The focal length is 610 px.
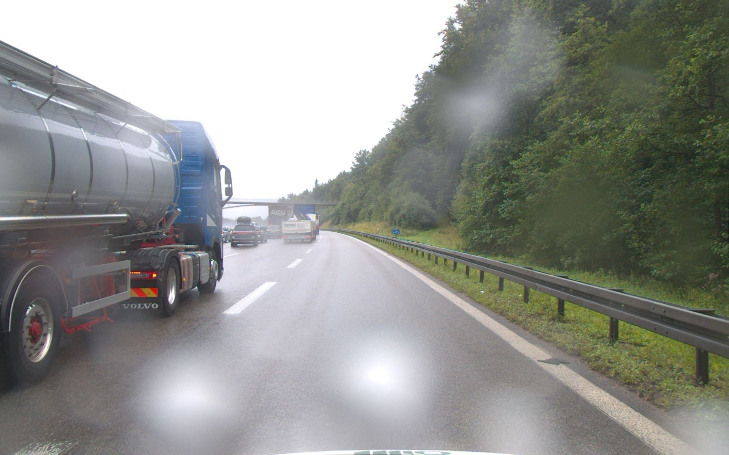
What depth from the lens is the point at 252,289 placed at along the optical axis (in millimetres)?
14515

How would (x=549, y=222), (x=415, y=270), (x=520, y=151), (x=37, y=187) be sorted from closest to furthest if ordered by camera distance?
(x=37, y=187), (x=415, y=270), (x=549, y=222), (x=520, y=151)

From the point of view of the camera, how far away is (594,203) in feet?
70.4

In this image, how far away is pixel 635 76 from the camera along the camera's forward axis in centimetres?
1902

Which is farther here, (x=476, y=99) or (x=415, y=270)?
(x=476, y=99)

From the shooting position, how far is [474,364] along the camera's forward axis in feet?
22.7

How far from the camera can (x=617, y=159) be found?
18.5m

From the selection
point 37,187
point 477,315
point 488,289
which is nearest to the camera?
point 37,187

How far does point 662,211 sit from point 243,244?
31157 millimetres

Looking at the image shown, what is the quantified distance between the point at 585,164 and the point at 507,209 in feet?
21.0

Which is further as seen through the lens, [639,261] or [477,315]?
[639,261]

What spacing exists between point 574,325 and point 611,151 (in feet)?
35.5

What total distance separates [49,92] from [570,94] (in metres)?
29.3

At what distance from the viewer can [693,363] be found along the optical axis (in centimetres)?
649

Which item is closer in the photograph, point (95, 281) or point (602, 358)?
point (602, 358)

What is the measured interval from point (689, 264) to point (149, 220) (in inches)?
590

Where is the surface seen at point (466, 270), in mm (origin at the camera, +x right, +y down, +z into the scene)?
(3062, 1432, 19663)

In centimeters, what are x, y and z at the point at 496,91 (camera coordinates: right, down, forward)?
(672, -672, 3275)

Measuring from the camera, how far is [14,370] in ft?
17.6

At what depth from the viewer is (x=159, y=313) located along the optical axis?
9601mm

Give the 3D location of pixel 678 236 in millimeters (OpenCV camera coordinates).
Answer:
(9328, 368, 18588)

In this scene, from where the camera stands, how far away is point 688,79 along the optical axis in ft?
53.0

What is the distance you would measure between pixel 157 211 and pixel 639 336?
7928 millimetres
